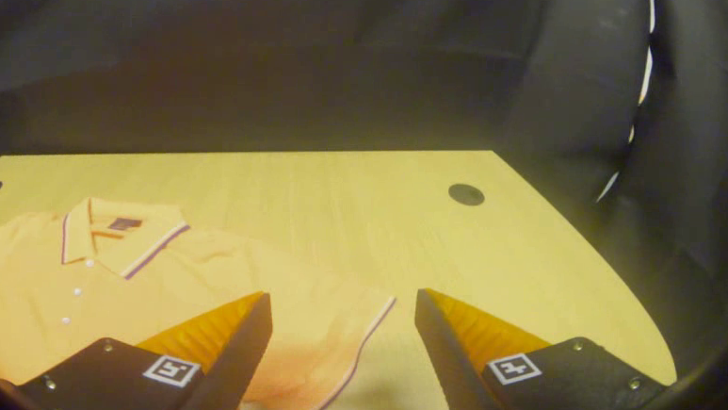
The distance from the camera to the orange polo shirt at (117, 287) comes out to 0.20 metres.
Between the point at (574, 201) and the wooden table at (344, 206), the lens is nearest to the wooden table at (344, 206).
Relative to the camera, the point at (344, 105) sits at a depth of 0.41 metres.
